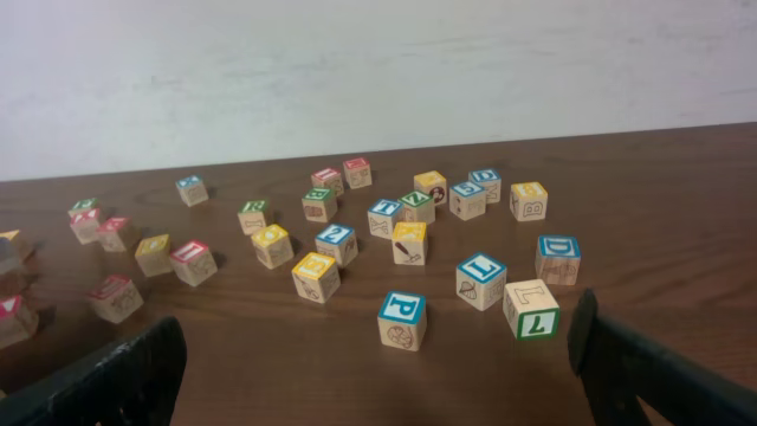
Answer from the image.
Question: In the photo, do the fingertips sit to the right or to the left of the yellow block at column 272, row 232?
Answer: Right.

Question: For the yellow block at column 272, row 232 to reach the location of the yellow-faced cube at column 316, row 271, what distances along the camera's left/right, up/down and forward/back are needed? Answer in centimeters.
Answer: 5.4 cm to the right; 3.1 cm down; 6.0 cm back.

